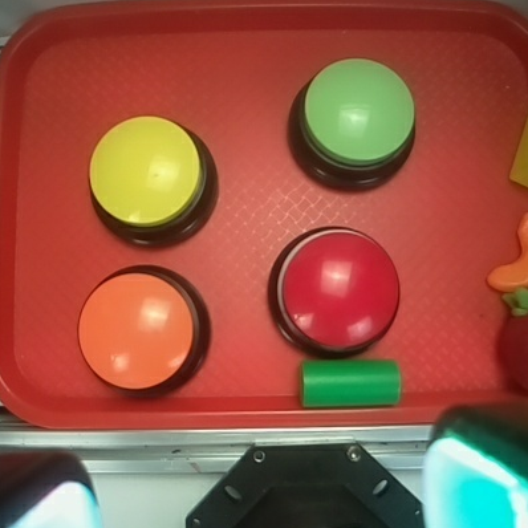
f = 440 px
**Question:** Does the orange button at <137, 328> have a width larger than 20 cm? (Y/N)
**Answer:** N.

**Question:** How far off is the orange button at <137, 328> from whoever took this picture in centimeters? Tell me briefly.
**Answer:** The orange button at <137, 328> is at a depth of 26.1 cm.

**Question:** How wide does the red button at <337, 285> measure in centimeters? Tell me briefly.
**Answer:** The width of the red button at <337, 285> is 7.5 cm.

**Question:** distance from camera to the red button at <337, 285> in centimeters? Tell me briefly.
**Answer:** The z-distance from the camera to the red button at <337, 285> is 26.1 cm.

